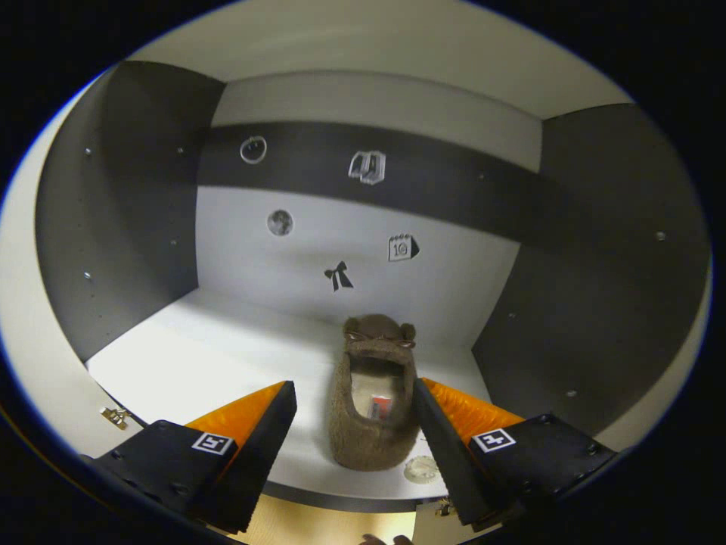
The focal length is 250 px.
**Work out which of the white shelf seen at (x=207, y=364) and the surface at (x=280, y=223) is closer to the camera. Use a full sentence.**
Of the white shelf seen at (x=207, y=364) and the surface at (x=280, y=223), the lower depth value goes to the white shelf seen at (x=207, y=364).

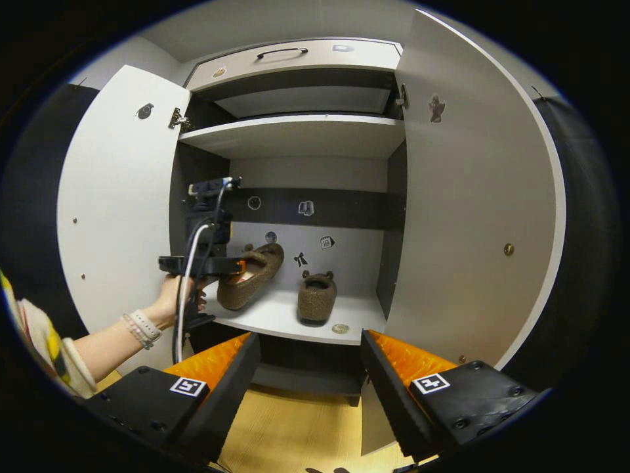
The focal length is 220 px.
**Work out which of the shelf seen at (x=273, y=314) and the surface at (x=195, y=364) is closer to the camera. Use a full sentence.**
Of the shelf seen at (x=273, y=314) and the surface at (x=195, y=364), the lower depth value goes to the surface at (x=195, y=364).

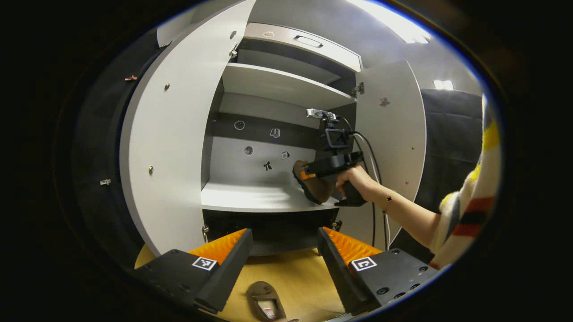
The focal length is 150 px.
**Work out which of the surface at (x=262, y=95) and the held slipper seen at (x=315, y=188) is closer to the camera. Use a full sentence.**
Of the surface at (x=262, y=95) and the held slipper seen at (x=315, y=188), the lower depth value goes to the held slipper seen at (x=315, y=188).

